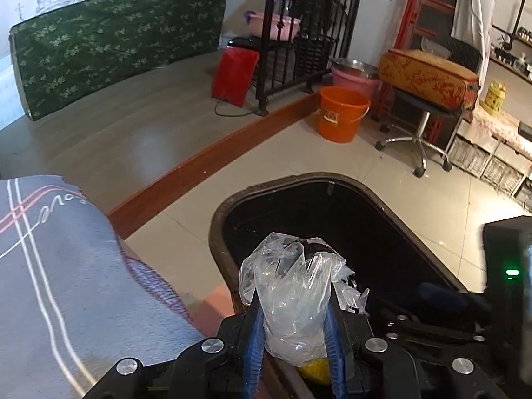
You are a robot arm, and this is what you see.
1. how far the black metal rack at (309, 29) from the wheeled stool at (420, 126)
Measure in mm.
936 millimetres
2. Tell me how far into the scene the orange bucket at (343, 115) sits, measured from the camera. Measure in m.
1.43 metres
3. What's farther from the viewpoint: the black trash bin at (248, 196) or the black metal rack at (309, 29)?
The black metal rack
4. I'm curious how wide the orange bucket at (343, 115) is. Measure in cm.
23 centimetres
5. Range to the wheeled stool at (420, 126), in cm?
148 centimetres
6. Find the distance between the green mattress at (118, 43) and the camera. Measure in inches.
57 inches
